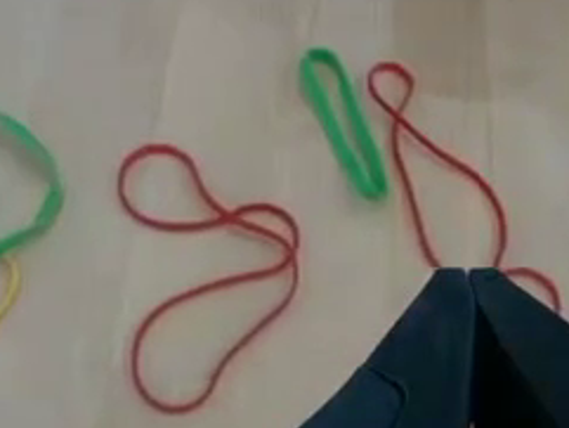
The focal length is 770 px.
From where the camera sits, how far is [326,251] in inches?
11.60

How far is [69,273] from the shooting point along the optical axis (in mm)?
276

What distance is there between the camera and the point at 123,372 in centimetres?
26.5

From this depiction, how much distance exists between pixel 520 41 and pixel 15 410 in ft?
0.873

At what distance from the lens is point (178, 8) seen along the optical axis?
0.331m

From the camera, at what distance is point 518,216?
31.5 centimetres

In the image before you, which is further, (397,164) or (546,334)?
(397,164)

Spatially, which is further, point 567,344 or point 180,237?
point 180,237

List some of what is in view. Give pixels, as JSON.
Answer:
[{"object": "red band", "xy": [442, 176]}]

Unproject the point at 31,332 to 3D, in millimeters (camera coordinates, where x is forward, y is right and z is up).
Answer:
(266, -82, -39)

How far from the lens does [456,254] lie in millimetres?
304

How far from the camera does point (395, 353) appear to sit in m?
0.077

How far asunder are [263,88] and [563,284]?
14.8 centimetres

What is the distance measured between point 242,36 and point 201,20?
1.8 centimetres

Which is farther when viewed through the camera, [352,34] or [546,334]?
[352,34]

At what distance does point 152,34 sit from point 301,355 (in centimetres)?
14.7

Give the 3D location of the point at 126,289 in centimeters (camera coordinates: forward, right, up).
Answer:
(27.6, -5.4, -2.6)

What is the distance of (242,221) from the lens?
29.5cm
